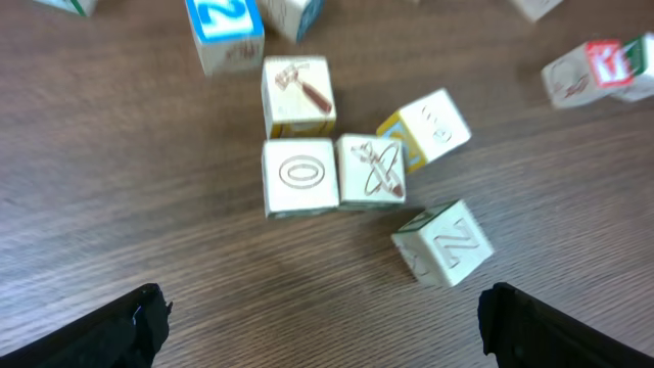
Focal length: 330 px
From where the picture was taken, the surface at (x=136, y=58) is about 16.7 cm away.
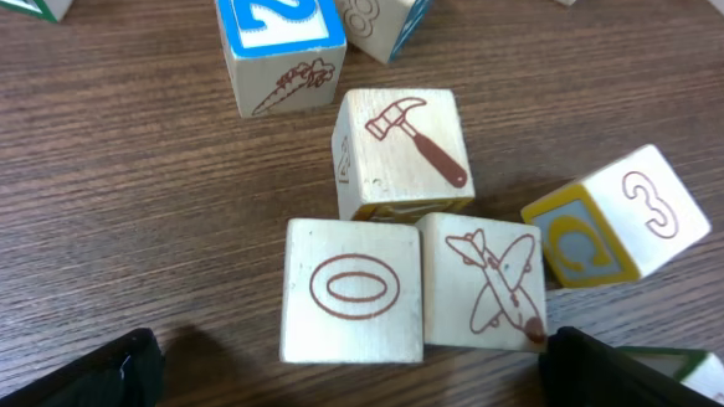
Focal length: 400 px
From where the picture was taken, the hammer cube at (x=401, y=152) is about 10.3 cm away.
